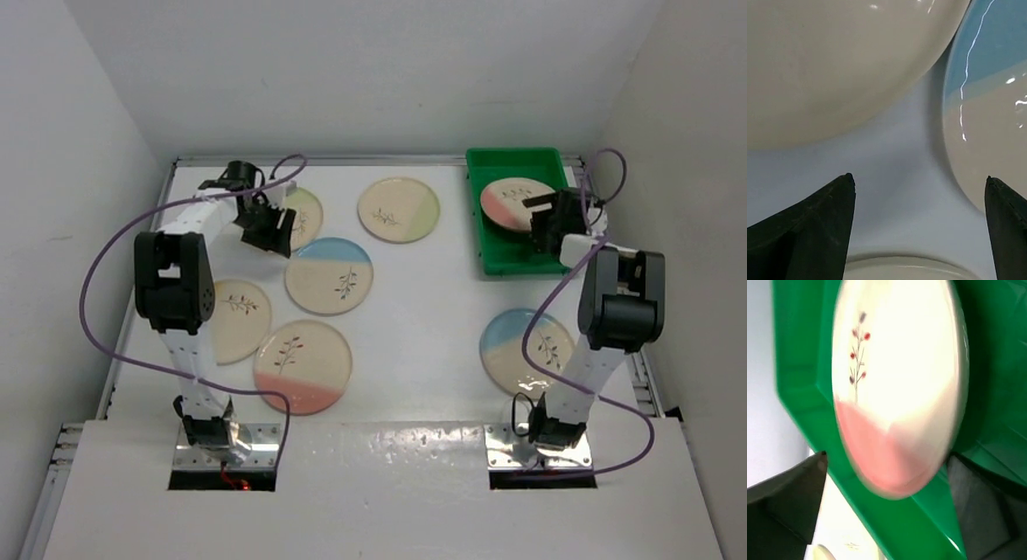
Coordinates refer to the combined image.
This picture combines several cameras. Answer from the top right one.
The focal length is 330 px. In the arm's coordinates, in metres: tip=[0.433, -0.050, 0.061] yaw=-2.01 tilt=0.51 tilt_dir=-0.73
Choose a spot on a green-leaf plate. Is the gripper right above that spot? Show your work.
Green-leaf plate: pixel (790, 32)
Spot straight below the gripper: (911, 146)
Error right in the picture ≈ -0.055 m
Error up in the picture ≈ 0.064 m
Picture right, in the arm's axes = (cos(yaw), sin(yaw)) = (cos(-2.01), sin(-2.01)) = (-0.425, -0.905)
Picture up, in the arm's axes = (-sin(yaw), cos(yaw)) = (0.905, -0.425)
Move = error right × picture right + error up × picture up = -0.055 × (-0.425, -0.905) + 0.064 × (0.905, -0.425) = (0.081, 0.023) m
Target = tip + move = (0.433, -0.050) + (0.081, 0.023) = (0.514, -0.027) m
Distance to move = √(0.081² + 0.023²) = 0.084 m
Lined up (within 0.02 m)? 0.084 ≥ 0.02, so no
